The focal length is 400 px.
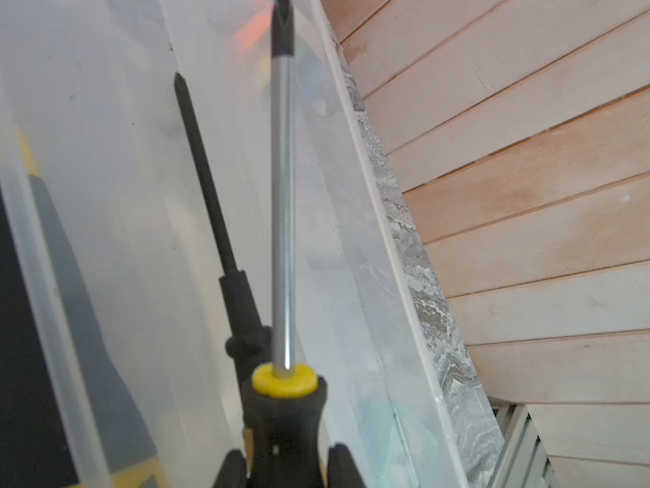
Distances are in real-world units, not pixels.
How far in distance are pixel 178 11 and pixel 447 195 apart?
0.400m

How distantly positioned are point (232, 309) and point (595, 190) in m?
0.406

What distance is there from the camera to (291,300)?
0.283 feet

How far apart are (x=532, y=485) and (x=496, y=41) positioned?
0.456 m

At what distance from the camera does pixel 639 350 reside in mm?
431

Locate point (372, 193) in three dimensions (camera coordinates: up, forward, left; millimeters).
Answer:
(19, 166, -18)

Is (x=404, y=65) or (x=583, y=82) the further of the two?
(x=404, y=65)

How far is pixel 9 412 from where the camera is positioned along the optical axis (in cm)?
9.8

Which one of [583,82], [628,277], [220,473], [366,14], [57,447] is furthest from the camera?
[366,14]

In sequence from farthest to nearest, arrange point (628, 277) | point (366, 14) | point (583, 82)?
point (366, 14), point (628, 277), point (583, 82)

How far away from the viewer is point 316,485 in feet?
0.258

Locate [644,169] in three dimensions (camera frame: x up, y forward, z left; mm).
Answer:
(61, 380, -277)

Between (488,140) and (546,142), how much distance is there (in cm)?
5.2

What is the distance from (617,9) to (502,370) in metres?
0.369

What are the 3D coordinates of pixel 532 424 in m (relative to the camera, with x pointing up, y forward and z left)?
(-0.209, 0.522, -0.253)

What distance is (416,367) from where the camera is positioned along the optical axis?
165 mm

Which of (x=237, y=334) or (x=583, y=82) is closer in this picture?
(x=237, y=334)

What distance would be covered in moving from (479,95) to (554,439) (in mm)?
394

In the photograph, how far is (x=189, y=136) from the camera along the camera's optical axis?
0.418 feet

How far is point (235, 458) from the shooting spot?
8.1 centimetres

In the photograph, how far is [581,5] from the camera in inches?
14.26

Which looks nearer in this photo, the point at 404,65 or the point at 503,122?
the point at 503,122

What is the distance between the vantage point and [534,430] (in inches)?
20.61
